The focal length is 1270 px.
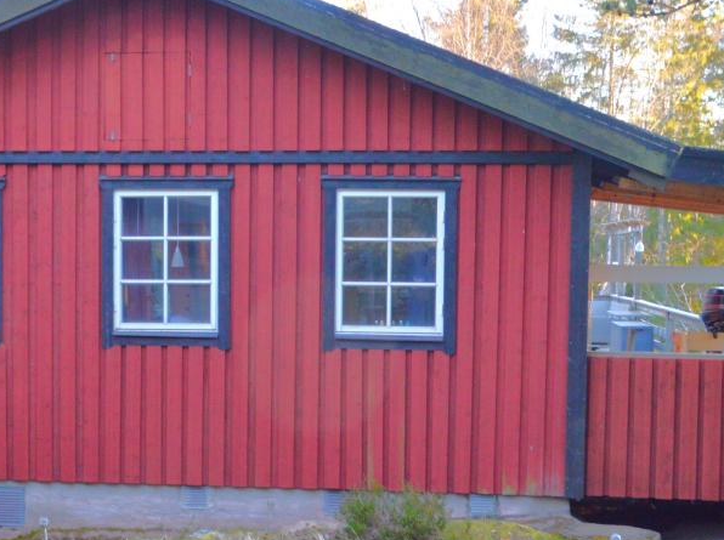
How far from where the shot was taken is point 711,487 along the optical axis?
9.89 m

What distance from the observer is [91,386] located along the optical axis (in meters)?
10.2

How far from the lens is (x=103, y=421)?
10.3 meters

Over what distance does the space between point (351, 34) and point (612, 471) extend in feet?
12.9

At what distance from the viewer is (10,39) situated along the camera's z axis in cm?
1024

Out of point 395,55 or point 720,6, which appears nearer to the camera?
point 395,55

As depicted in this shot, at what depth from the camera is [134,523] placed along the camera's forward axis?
10231 mm

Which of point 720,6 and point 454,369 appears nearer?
point 454,369

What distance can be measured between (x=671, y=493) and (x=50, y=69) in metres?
5.99

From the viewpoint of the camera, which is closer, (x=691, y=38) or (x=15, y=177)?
(x=15, y=177)

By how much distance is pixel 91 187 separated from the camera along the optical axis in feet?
33.4

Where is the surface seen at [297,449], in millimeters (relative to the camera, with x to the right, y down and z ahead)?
(-521, 1441, 10112)

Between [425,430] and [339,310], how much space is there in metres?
1.17

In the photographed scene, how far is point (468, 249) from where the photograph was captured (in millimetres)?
9858

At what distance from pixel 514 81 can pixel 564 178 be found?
0.97 metres

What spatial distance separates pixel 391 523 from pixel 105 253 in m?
3.44

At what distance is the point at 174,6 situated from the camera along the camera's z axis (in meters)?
10.1

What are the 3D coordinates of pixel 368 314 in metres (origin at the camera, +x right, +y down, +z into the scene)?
(0.05, 0.36, 10.06)

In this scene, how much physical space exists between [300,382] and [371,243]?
125 cm

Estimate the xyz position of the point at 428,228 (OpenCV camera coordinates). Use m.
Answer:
(0.52, -0.32, 9.93)

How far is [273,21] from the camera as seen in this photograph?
9636mm
